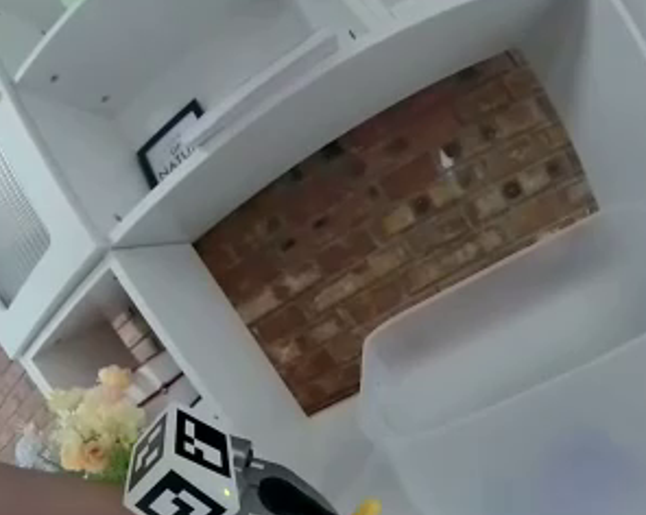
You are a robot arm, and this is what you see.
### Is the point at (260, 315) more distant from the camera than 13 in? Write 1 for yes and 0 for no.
1

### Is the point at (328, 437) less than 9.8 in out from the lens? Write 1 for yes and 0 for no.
0

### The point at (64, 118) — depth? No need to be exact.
18 in

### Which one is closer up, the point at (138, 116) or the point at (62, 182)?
the point at (62, 182)

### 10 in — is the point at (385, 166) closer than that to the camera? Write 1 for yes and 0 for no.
0

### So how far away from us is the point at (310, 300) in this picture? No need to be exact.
27 in

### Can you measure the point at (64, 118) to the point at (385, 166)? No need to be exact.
22 in

